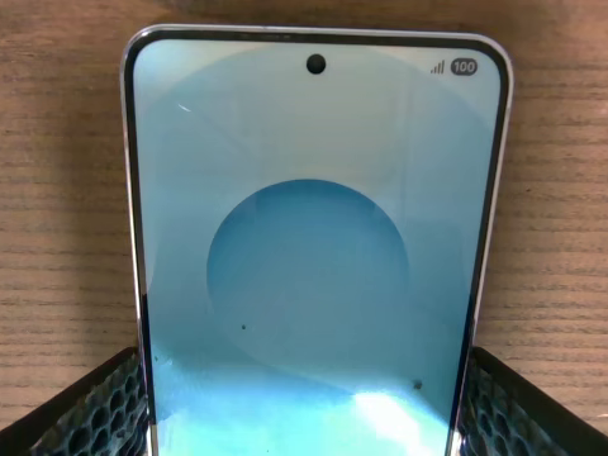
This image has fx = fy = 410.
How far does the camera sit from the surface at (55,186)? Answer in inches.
Roughly 3.3 inches
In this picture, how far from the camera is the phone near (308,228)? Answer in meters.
Roughly 0.079 meters
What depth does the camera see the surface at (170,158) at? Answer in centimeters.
Roughly 7.5 centimeters
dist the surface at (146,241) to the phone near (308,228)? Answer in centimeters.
Roughly 3.2 centimeters
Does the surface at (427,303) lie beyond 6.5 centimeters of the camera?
Yes
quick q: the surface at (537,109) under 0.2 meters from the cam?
Yes
